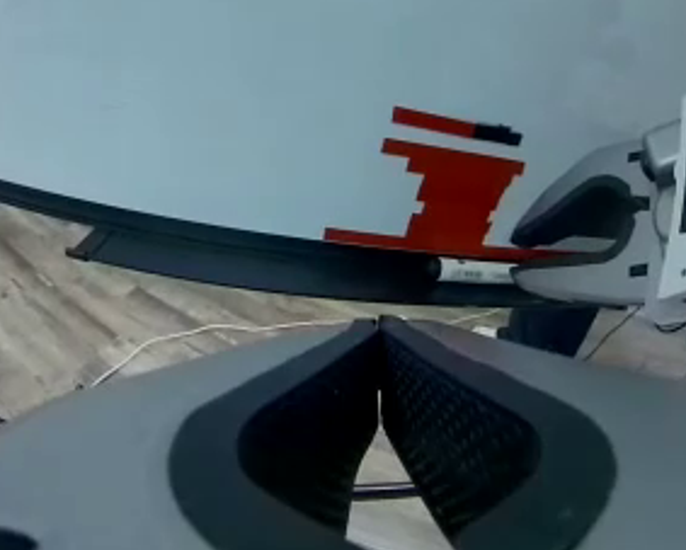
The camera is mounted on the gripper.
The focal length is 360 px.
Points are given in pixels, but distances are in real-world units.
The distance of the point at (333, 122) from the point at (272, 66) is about 4.9 centimeters.
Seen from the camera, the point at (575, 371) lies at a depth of 7.8 centimeters.
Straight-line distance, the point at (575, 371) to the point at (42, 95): 29.5 centimeters.
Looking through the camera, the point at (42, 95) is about 18.0 centimeters away.
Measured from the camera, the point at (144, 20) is 15.7 centimeters away.
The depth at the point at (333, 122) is 20.3 centimeters.
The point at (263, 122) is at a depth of 20.1 centimeters.
